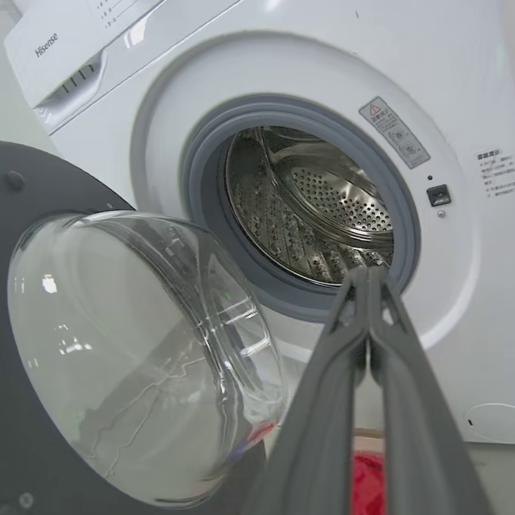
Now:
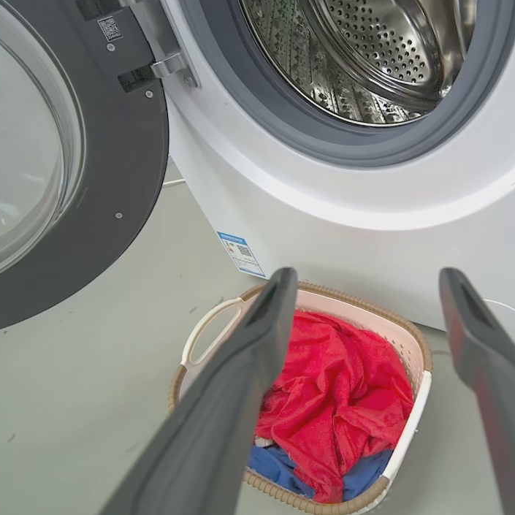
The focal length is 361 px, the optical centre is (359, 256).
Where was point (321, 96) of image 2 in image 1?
[315, 263]
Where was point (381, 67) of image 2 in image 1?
[357, 226]
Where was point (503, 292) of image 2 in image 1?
[496, 392]
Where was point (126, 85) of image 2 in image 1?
hidden
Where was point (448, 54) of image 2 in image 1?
hidden
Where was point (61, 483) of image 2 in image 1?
out of view
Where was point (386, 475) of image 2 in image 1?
out of view
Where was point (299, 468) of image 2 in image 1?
out of view
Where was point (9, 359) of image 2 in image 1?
out of view
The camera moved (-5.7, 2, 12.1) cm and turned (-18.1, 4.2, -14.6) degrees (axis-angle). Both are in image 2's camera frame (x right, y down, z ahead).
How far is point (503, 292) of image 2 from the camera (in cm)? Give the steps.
Same point in image 1: (496, 392)
Lens distortion: small
With the camera's turn undone = (496, 392) rotated by (18.1, -4.2, 14.6) degrees = (437, 295)
Disparity in x = 437 - 503 = -66 px
Pixels from centre = 437 - 359 = 78 px
Depth = (focal length * move right - pixels from centre * move ahead) / disparity = (361 * (-5.7) - 78 * 12.1) / (-66) = (-2057.7 - 943.8) / (-66) = -3001.5 / (-66) = 45.5 cm
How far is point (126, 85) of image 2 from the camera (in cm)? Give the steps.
Same point in image 1: hidden, so can't triangulate
Depth by eye ≈ 39.1 cm
